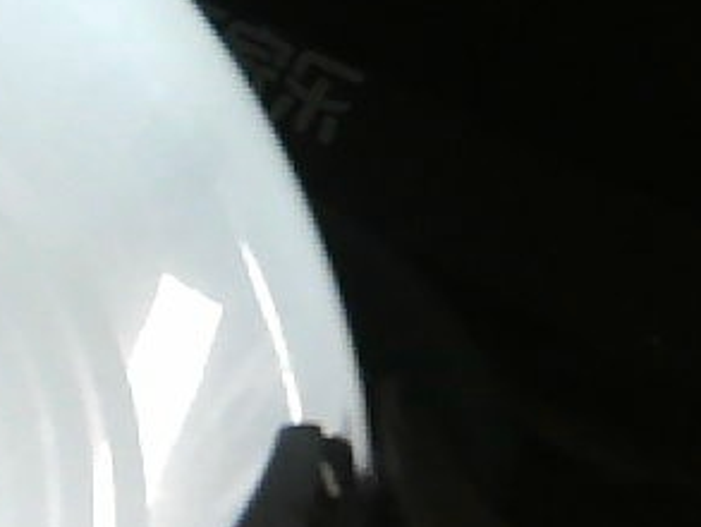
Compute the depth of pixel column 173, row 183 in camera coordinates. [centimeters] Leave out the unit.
13.5
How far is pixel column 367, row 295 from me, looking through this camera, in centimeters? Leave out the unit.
20.4
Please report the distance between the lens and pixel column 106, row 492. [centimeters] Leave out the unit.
14.1
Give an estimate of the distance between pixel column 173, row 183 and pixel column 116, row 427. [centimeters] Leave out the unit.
3.0
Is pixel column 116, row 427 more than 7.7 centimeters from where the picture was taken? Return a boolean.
true
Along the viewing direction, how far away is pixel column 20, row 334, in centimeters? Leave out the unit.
14.4
